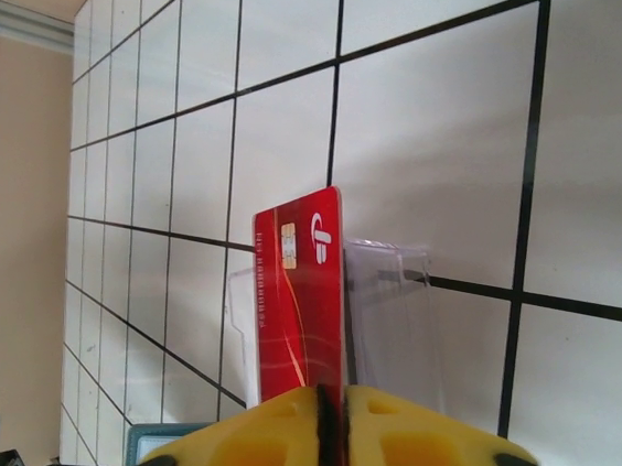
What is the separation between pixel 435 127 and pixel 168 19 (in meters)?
0.31

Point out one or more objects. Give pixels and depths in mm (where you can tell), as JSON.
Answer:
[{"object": "clear plastic box", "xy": [397, 323]}, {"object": "red credit card", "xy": [298, 312], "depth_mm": 100}]

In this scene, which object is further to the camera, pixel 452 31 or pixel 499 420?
pixel 452 31

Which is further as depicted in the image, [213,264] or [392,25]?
[213,264]

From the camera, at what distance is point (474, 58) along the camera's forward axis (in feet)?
0.53

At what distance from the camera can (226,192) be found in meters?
0.30

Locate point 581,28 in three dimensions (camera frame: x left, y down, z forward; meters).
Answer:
(-0.083, -0.063, 0.132)

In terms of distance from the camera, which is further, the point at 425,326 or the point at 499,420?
the point at 425,326

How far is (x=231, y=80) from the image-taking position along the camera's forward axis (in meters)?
0.30

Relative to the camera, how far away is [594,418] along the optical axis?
0.408ft

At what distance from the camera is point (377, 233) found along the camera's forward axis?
193mm

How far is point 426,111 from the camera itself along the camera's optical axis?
176 mm

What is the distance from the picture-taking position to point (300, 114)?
0.24m

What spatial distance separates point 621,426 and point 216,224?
0.25 metres

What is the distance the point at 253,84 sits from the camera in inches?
10.93

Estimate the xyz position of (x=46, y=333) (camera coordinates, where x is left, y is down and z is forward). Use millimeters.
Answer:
(450, 171, 744)

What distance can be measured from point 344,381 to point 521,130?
0.364ft

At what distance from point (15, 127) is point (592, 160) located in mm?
810
